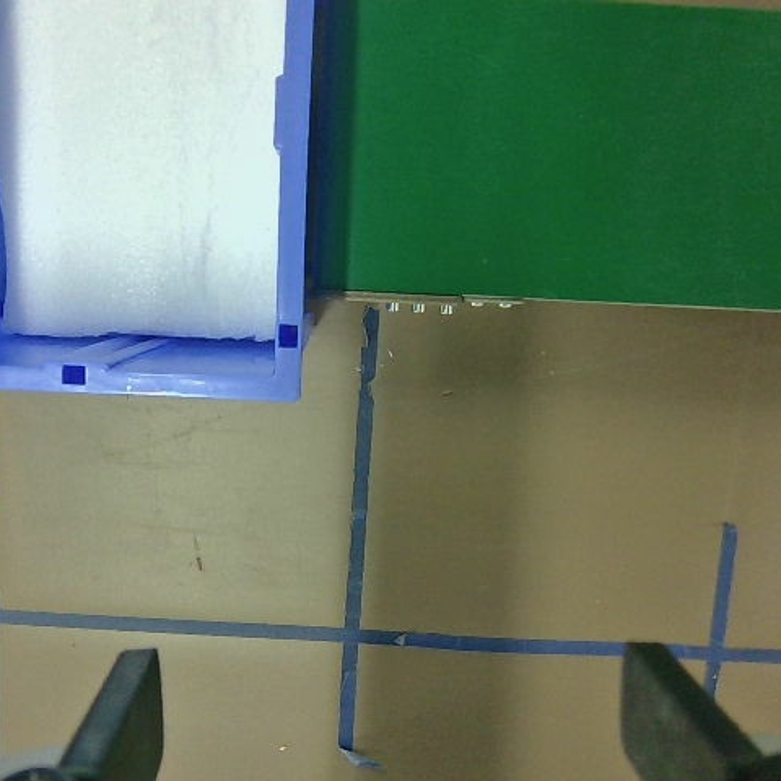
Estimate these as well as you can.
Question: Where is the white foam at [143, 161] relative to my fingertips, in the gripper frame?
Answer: 11.7 centimetres to the left; 15.7 centimetres up; 28.2 centimetres forward

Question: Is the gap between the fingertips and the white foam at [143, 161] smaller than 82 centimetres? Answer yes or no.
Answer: yes

